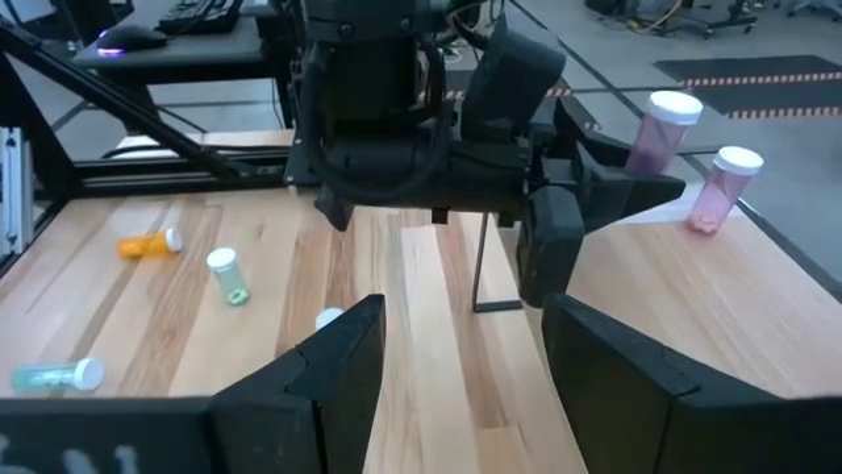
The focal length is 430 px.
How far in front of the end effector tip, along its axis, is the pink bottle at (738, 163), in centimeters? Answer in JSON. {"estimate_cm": 18.5}
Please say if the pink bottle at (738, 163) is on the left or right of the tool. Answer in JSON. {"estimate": "right"}
